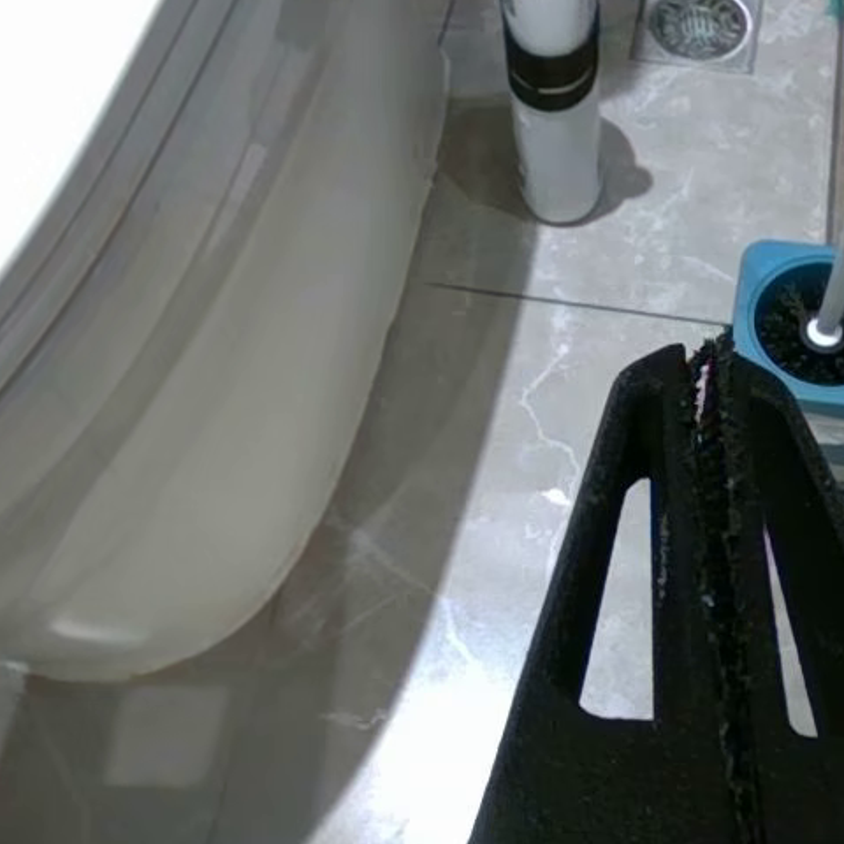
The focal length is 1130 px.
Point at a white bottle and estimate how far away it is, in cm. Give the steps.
Pixel: (554, 69)
Opposite edges: (503, 45), (600, 45)
Apparent span = 600 - 503 = 97 px
True span ≈ 5.8 cm
Distance = focal length * true span / apparent span = 1130 * 5.8 / 97 = 67.6 cm
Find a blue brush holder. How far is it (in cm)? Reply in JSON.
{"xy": [832, 343], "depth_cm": 60.8}
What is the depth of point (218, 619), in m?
0.682
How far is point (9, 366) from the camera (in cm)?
33.8
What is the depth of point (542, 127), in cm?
73.1
